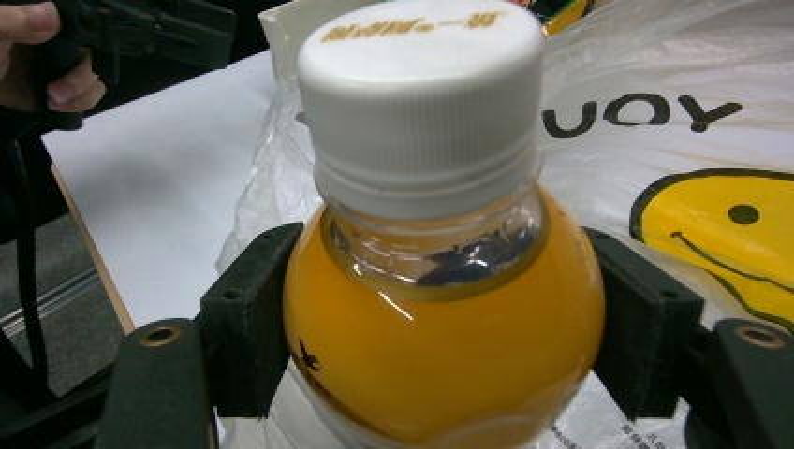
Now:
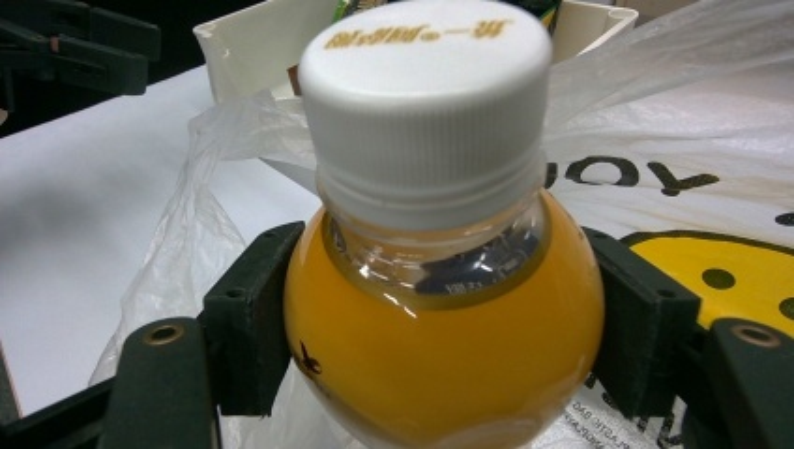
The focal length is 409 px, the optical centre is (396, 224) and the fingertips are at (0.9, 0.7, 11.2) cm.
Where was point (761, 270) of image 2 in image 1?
[784, 202]
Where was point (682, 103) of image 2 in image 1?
[709, 34]
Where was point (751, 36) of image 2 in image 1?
out of view
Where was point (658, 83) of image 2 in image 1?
[688, 16]
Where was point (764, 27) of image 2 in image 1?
out of view
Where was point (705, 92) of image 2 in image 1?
[728, 23]
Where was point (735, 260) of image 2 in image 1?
[759, 195]
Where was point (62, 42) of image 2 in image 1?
[164, 19]
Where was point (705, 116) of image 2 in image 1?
[729, 45]
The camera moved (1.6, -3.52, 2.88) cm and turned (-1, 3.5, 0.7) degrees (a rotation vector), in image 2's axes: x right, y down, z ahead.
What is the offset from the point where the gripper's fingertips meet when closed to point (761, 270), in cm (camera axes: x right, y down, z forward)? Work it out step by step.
In image 1: (784, 202)
Lens distortion: small
Corrected for the turn = (784, 202) rotated by (1, -3.5, -0.7) degrees = (739, 192)
Disparity in y = 192 - 270 = -78 px
Pixels from centre = 192 - 224 = -32 px
Depth = (focal length * move down - pixels from centre * move ahead) / disparity = (409 * (-3.52) - (-32) * 2.88) / (-78) = (-1439.68 - (-92.16)) / (-78) = -1347.52 / (-78) = 17.3 cm
Right of the camera: about 15.6 cm
Down from the camera: about 2.0 cm
Offset = (right, down, depth) - fingertips = (15.6, 2.0, 17.3) - (0.9, 0.7, 11.2) = (14.7, 1.3, 6.1) cm
Between the fingers? no
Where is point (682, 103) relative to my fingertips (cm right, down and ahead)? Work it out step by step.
In image 1: (709, 34)
Lens distortion: small
Corrected for the turn = (709, 34) rotated by (1, -3.5, -0.7) degrees = (671, 30)
Disparity in y = 30 - 103 = -73 px
Pixels from centre = 30 - 224 = -194 px
Depth = (focal length * move down - pixels from centre * move ahead) / disparity = (409 * (-3.52) - (-194) * 2.88) / (-73) = (-1439.68 - (-558.72)) / (-73) = -880.96 / (-73) = 12.1 cm
Right of the camera = (x - centre x) * depth / focal length = (682 - 396) * 12.1 / 409 = 8.5 cm
Down from the camera = (y - centre y) * depth / focal length = (103 - 224) * 12.1 / 409 = -3.6 cm
Offset = (right, down, depth) - fingertips = (8.5, -3.6, 12.1) - (0.9, 0.7, 11.2) = (7.6, -4.3, 0.9) cm
Between the fingers? no
